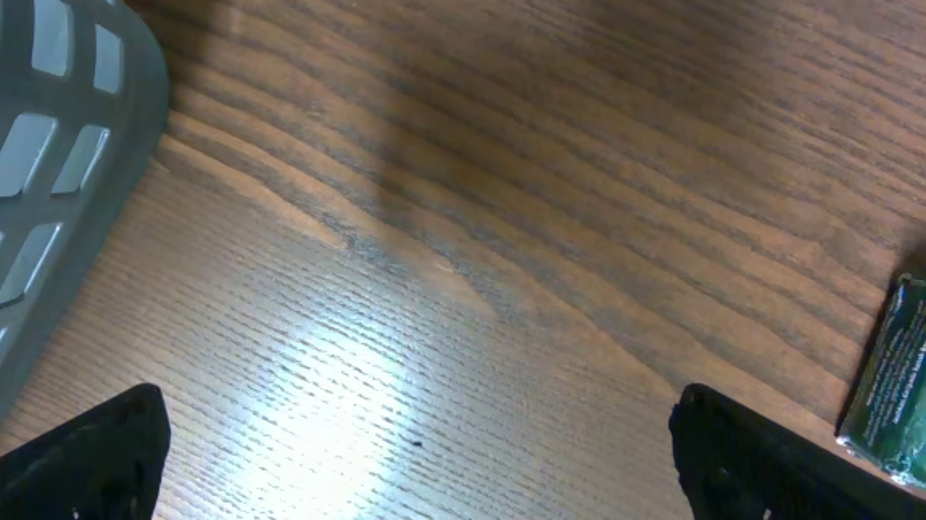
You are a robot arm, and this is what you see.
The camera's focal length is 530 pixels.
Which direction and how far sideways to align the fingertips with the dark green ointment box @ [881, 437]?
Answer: 15.5 cm to the right.
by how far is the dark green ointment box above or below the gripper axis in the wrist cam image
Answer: 6.4 cm down.
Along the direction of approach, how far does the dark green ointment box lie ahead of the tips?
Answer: 5.4 cm.
